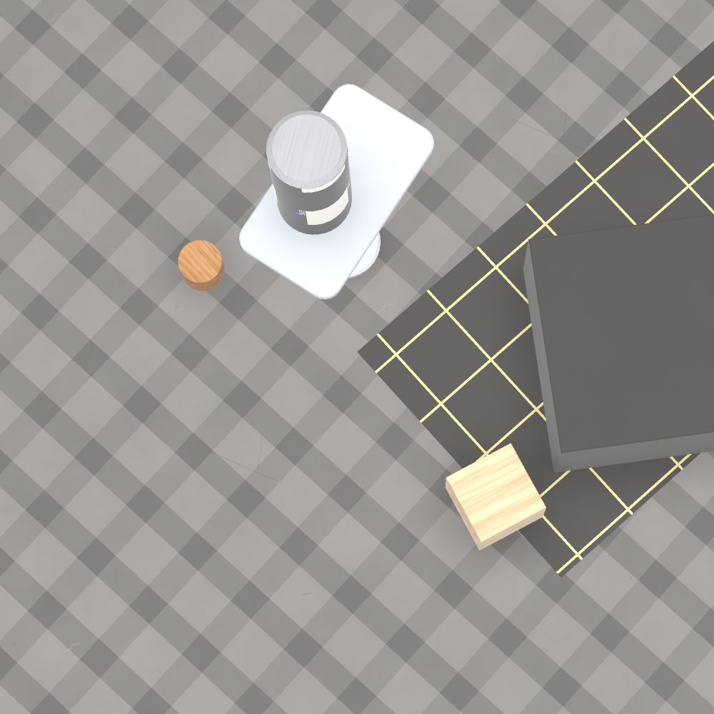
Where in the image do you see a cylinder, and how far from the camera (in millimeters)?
(200, 265), 1901 millimeters

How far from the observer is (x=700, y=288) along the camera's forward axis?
181.7 cm

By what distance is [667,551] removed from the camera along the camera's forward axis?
187.9 cm

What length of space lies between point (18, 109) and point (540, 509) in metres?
0.515

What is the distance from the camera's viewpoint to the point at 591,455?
5.995 feet

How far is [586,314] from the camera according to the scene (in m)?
1.815

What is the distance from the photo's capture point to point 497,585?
187.7cm

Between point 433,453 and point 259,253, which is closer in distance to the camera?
point 259,253

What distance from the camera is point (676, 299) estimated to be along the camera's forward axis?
1.816 m

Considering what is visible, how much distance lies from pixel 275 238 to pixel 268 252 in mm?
11

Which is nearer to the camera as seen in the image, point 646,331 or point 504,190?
point 646,331

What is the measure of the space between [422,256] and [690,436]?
26.3 cm

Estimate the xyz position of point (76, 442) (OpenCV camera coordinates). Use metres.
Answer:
(-0.213, 0.065, 1.905)

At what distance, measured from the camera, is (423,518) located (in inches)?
74.33

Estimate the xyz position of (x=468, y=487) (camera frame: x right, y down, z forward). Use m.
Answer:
(0.082, 0.095, 1.837)

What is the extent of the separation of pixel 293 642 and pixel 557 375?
0.932ft

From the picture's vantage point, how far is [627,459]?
73.77 inches

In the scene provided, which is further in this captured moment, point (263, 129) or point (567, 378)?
point (263, 129)
